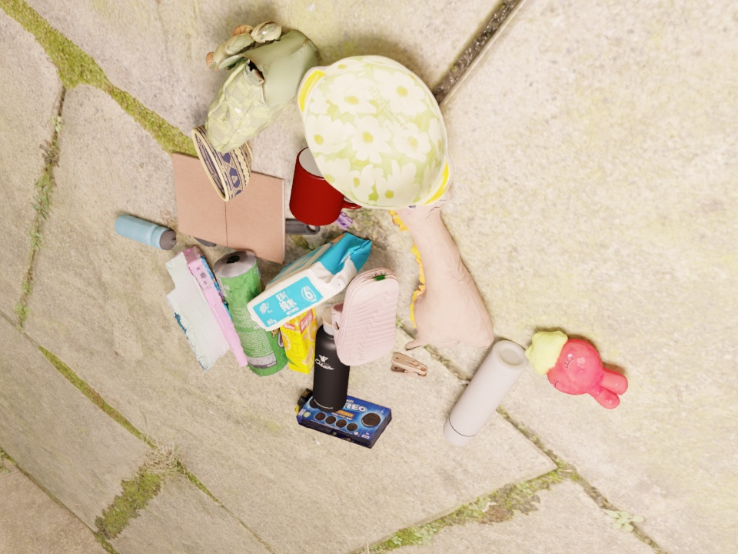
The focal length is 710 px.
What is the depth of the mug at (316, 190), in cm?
95.6
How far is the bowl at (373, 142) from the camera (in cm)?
85.0
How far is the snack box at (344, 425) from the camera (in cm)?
123.8
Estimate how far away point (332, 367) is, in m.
1.139
